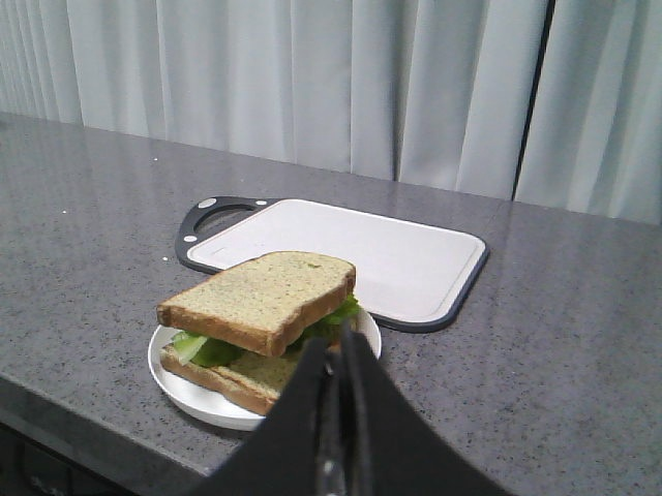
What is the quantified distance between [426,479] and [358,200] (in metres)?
0.719

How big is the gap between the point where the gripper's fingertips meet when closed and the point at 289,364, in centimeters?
27.1

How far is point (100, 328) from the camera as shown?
45.5cm

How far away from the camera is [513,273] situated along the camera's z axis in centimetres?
57.4

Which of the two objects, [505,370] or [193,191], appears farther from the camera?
[193,191]

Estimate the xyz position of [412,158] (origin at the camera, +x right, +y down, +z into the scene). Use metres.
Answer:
(0.141, -0.130, 0.853)

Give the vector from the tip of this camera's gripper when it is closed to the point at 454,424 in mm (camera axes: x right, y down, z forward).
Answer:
(86, 100, 243)

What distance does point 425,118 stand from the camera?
819 mm

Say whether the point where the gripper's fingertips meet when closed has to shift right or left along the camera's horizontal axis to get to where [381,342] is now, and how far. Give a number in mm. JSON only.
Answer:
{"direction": "right", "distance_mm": 39}

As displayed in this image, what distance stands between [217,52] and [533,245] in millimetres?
657

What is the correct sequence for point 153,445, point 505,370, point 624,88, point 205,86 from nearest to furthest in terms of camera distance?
point 153,445, point 505,370, point 624,88, point 205,86

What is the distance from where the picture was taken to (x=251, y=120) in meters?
0.972

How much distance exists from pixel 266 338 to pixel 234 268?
125 millimetres

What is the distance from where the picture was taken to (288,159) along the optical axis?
0.963m

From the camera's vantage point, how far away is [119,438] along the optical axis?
34.6cm

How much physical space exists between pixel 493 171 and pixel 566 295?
1.024 feet

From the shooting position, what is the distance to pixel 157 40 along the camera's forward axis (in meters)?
0.996

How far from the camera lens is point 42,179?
0.826 metres

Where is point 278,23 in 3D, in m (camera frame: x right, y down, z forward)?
(-0.083, -0.359, 0.862)

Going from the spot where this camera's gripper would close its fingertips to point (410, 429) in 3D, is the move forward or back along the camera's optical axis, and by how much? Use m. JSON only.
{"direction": "back", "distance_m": 0.040}

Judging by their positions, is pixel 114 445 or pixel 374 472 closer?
pixel 374 472

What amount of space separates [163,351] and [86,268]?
0.728 feet

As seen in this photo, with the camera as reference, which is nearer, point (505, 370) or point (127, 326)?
point (505, 370)

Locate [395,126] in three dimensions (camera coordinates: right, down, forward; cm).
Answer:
(11.4, -18.4, 85.7)

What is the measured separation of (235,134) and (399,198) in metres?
0.388

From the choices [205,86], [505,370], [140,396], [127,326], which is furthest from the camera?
[205,86]

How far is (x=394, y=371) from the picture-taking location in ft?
1.346
